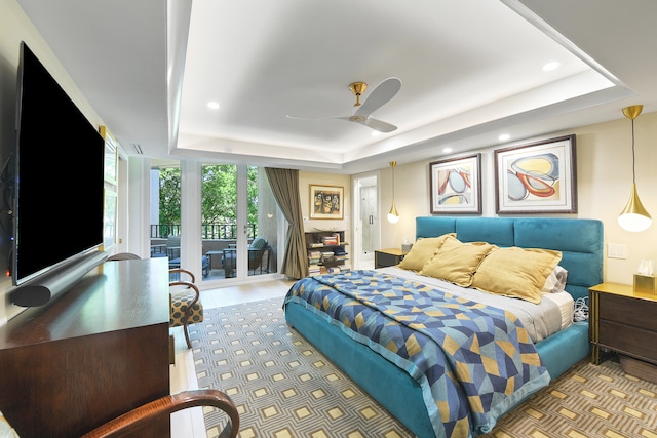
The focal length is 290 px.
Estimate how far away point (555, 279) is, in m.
2.799
